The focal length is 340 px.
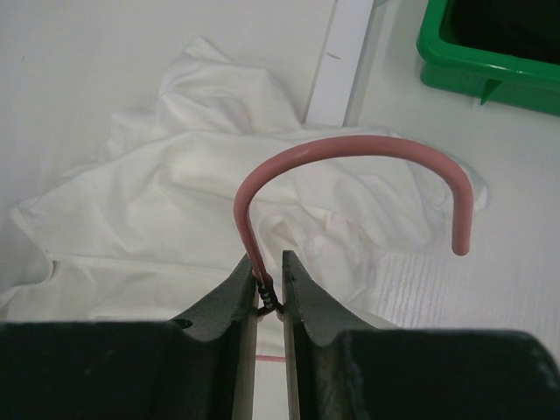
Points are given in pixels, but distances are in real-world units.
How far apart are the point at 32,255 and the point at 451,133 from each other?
14.62 inches

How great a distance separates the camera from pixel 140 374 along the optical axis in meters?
0.031

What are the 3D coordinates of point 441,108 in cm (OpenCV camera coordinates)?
(13.0, -8.4, 27.4)

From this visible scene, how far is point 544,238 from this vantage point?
0.821 feet

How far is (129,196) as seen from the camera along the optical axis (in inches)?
11.57

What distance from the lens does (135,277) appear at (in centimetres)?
28.4

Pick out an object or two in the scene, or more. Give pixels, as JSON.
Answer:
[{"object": "hanger", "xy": [350, 140]}]

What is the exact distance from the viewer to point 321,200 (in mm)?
236

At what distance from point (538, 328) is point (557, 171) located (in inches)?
4.64

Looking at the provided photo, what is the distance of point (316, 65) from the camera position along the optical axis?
0.963 feet

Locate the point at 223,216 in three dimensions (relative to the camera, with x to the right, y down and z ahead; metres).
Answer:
(-0.044, 0.003, 0.267)

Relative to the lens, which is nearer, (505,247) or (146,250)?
(505,247)

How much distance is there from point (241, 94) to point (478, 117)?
192 mm

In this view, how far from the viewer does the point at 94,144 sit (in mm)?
310

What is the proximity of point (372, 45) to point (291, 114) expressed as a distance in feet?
0.338

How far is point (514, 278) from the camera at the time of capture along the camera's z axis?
249 mm

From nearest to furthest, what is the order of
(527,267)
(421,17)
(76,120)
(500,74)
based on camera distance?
(500,74), (527,267), (421,17), (76,120)

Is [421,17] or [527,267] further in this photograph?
[421,17]
